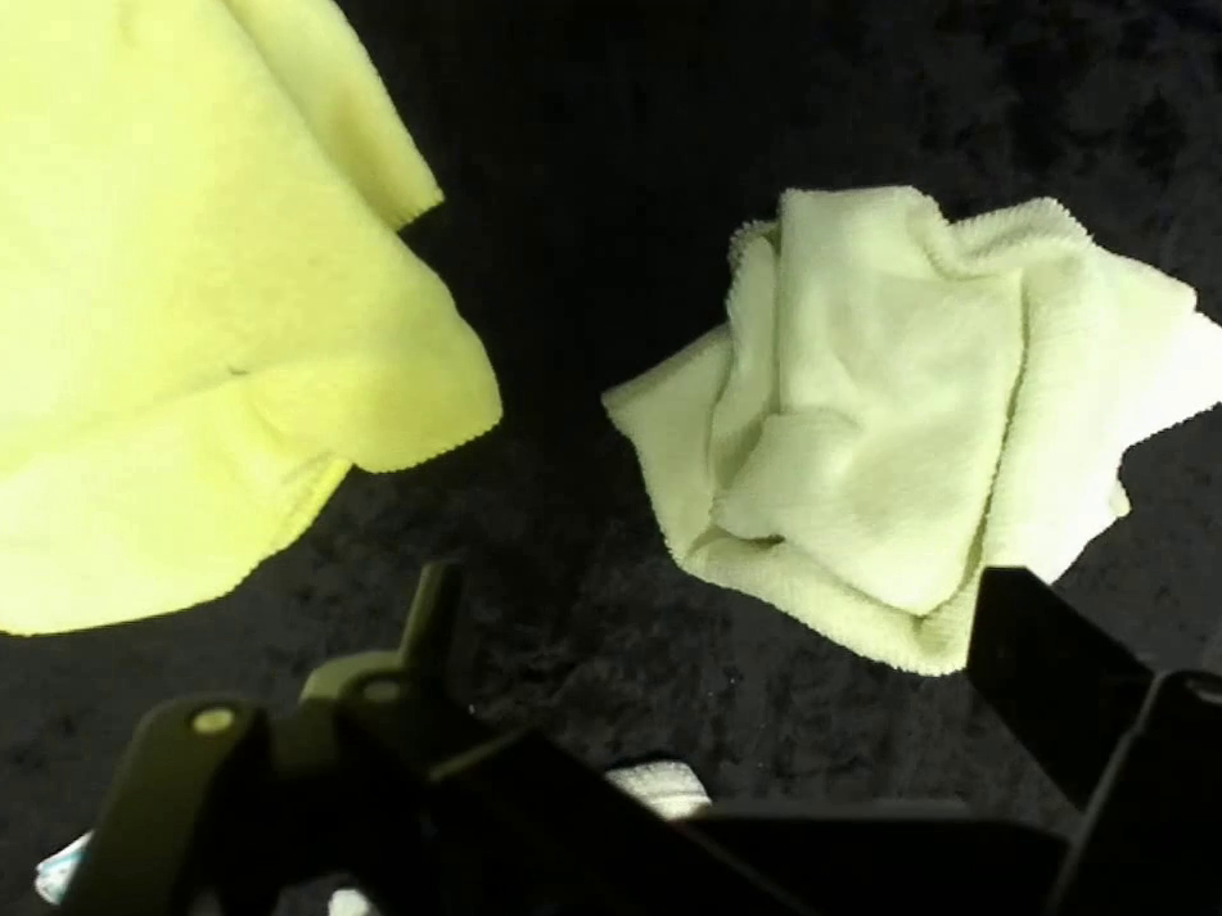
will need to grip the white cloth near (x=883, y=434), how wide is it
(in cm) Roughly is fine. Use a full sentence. To fit around the white cloth near (x=883, y=434), the fingers should spread 13cm.
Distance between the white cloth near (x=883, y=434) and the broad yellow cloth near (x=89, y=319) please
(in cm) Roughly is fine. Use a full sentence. The straight-line distance between the white cloth near (x=883, y=434) and the broad yellow cloth near (x=89, y=319) is 20cm.
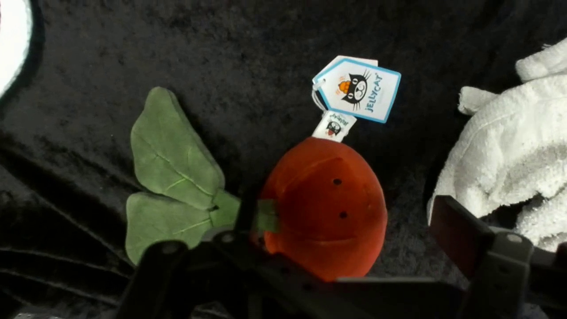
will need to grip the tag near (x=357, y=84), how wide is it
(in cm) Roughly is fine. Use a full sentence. To fit around the tag near (x=357, y=84), the fingers should spread 3cm.
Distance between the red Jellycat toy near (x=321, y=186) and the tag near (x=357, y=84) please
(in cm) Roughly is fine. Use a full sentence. The straight-line distance between the red Jellycat toy near (x=321, y=186) and the tag near (x=357, y=84) is 8cm.
